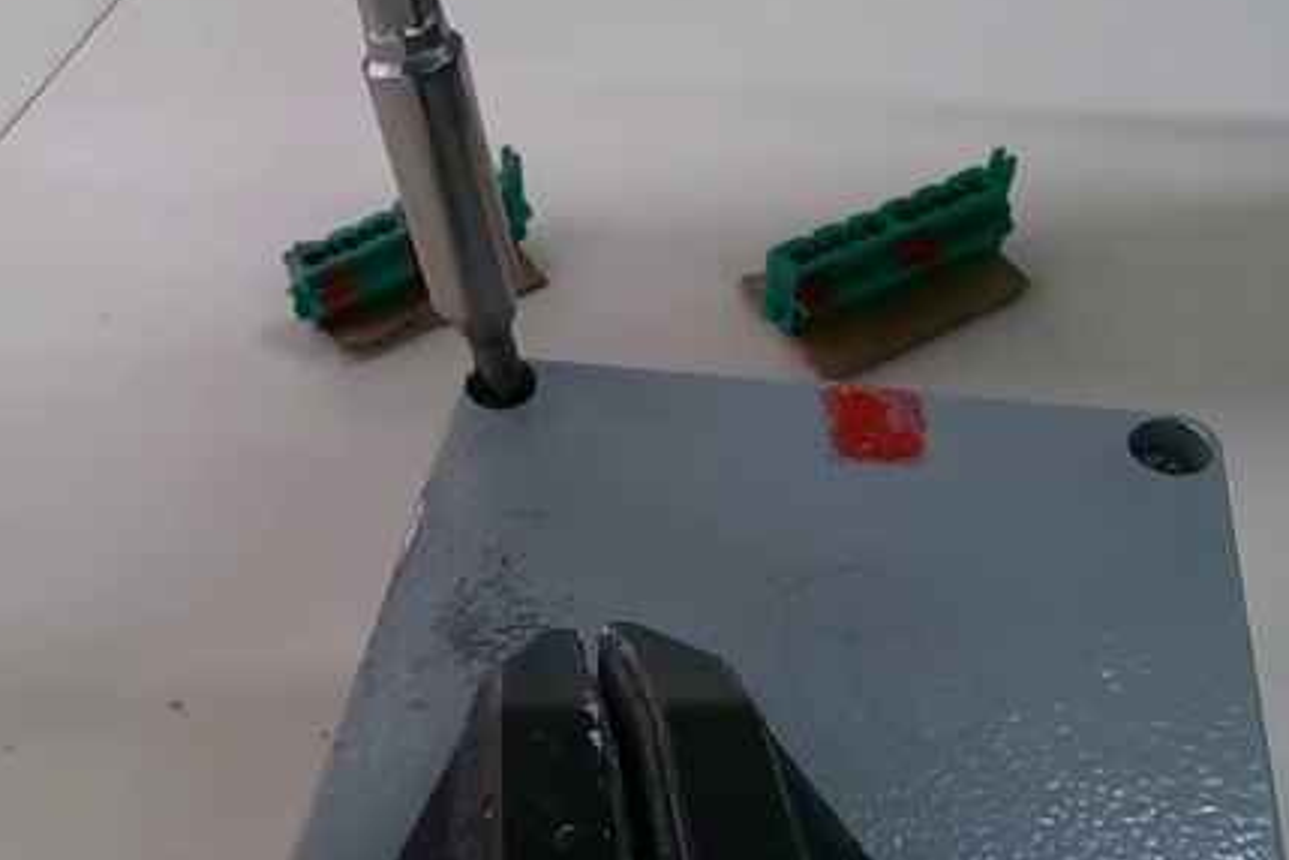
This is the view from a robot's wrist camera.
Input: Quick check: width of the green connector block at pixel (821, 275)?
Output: My estimate is 1.4 centimeters.
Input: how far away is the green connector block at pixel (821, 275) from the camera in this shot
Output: Its depth is about 20.0 centimeters.
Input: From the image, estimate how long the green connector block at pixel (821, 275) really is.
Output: It comes to about 4.7 centimeters.
